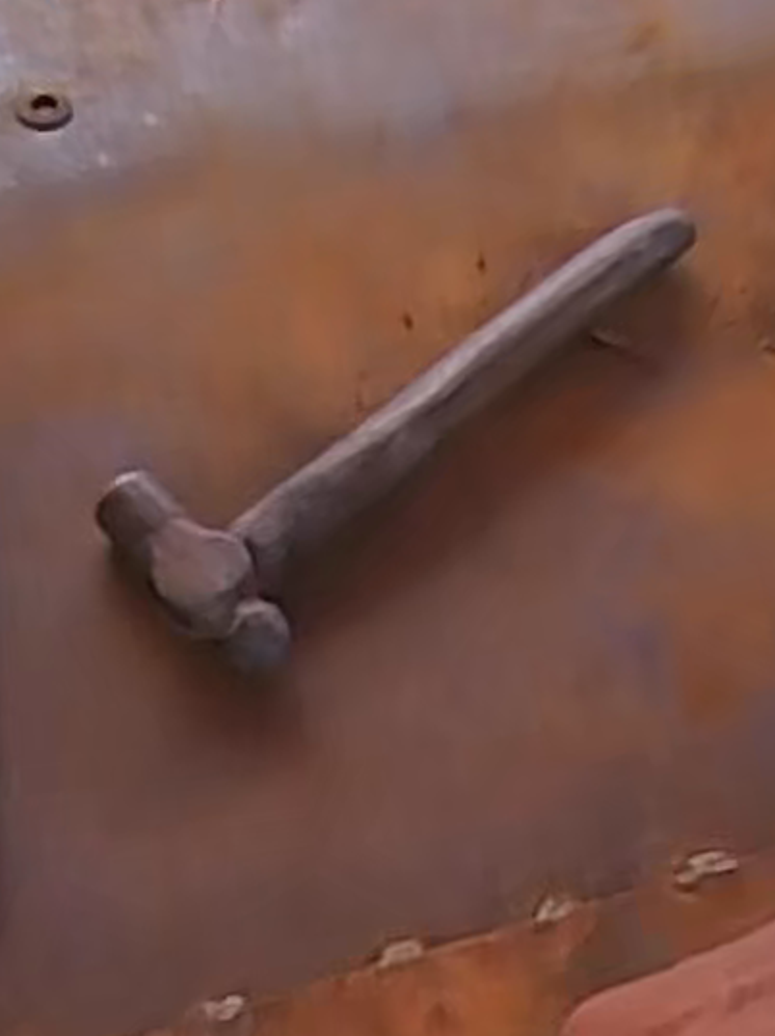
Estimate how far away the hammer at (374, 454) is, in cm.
59.7
